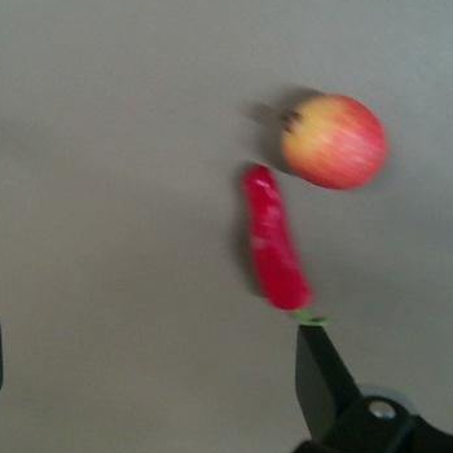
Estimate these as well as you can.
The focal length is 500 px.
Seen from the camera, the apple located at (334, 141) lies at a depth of 37 cm.
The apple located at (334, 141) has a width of 8 cm.
